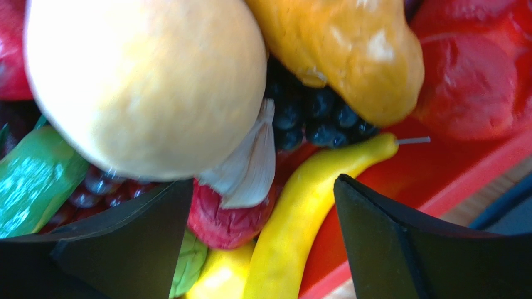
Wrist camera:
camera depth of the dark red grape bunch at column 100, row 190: 15 centimetres.
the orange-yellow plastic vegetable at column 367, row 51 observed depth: 7 centimetres.
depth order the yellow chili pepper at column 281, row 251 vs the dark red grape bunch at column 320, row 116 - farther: The yellow chili pepper.
